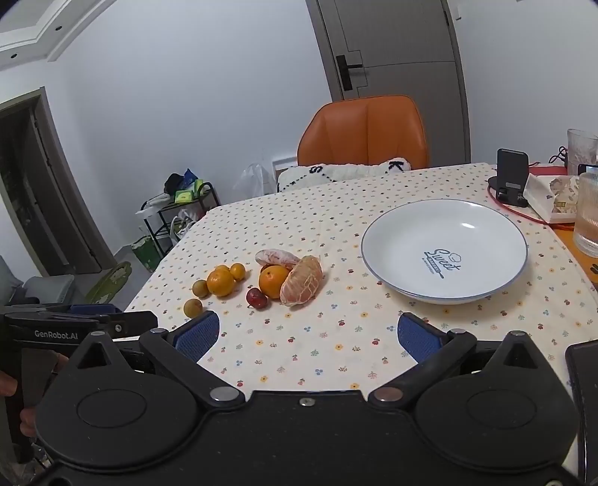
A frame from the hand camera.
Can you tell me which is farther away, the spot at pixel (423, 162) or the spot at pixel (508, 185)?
spot at pixel (423, 162)
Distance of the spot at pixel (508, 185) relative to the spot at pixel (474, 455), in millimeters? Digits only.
508
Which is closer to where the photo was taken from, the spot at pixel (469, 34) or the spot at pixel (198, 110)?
spot at pixel (469, 34)
